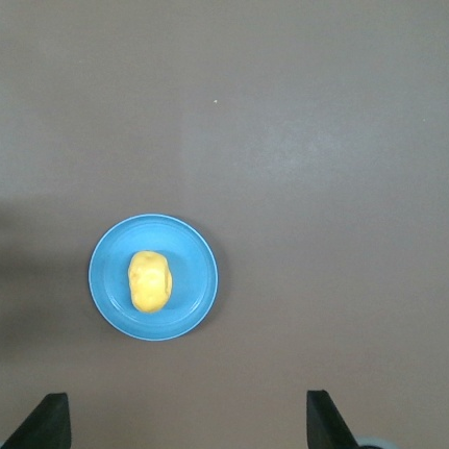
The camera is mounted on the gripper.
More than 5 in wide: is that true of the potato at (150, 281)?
No.
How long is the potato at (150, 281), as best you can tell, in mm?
93 mm.
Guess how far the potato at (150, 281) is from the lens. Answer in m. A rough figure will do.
0.58 m.
